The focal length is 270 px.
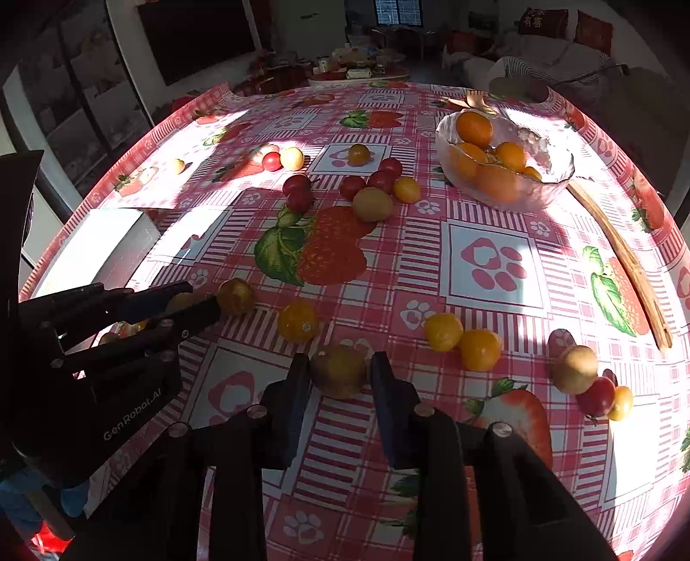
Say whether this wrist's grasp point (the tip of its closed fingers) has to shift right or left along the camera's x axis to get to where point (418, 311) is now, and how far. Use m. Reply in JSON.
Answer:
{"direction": "right", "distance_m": 0.043}

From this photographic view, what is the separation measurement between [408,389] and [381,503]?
0.057 meters

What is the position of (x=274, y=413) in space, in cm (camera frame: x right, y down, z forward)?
(-2.1, 3.9, 7.9)

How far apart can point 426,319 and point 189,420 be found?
14.0 centimetres

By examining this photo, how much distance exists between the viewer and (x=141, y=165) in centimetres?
34.2

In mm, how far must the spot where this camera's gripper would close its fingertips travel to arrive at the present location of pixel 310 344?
21

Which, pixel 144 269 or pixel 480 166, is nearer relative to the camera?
pixel 480 166

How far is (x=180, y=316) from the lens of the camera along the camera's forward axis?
121 mm

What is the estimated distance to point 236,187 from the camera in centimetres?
24.3

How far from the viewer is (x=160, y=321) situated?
0.110 metres

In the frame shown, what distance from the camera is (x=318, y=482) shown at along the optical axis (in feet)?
0.324

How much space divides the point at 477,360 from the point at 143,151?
569mm

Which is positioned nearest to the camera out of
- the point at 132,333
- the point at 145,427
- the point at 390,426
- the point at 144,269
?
the point at 390,426

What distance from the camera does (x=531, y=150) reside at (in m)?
0.178

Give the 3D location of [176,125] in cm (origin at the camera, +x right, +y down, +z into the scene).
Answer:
(-33.5, -35.1, 39.0)

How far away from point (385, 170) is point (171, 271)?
19.3 centimetres

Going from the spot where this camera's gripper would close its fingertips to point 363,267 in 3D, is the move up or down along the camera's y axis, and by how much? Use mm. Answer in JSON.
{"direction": "up", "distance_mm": 53}

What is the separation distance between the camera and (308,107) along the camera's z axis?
0.367 metres

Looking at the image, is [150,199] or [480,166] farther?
[150,199]

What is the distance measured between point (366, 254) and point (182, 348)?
13.5cm

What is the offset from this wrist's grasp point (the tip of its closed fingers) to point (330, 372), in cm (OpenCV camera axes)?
(-0.5, -0.3, -1.7)

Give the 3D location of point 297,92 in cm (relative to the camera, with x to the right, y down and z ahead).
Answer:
(-9.1, -45.2, 46.1)

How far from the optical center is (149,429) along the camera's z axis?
0.118m

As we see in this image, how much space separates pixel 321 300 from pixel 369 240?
54 mm

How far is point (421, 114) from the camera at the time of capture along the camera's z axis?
0.302 metres

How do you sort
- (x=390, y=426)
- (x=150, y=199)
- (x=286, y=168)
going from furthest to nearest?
(x=150, y=199)
(x=286, y=168)
(x=390, y=426)
